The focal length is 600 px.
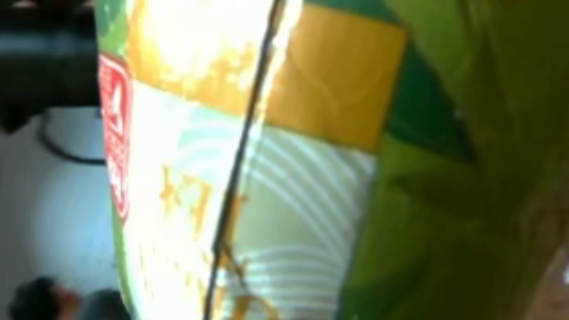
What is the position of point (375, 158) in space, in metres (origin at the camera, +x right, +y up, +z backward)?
(0.009, 0.000, -0.060)

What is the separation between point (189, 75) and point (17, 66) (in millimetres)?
293

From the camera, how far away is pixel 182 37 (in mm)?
66

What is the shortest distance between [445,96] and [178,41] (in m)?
0.029

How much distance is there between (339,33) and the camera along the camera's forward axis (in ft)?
0.195

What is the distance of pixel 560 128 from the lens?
0.061 meters

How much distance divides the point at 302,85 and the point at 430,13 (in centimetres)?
1.4

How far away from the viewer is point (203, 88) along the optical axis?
6.5 cm

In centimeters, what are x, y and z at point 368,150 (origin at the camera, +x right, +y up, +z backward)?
(0.9, 0.1, -6.0)

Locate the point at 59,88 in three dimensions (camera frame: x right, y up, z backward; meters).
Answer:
(-0.121, 0.038, -0.327)

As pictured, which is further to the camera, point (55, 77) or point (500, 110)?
point (55, 77)

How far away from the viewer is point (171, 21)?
6.7 cm

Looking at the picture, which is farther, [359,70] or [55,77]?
[55,77]

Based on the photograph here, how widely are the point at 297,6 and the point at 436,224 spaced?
0.026 meters

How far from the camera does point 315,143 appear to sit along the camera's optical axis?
0.202 feet

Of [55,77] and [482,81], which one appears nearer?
[482,81]

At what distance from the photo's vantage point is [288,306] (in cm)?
6.5

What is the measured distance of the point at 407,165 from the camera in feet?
0.198

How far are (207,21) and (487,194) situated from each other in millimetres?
35

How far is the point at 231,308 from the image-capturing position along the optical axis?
66mm
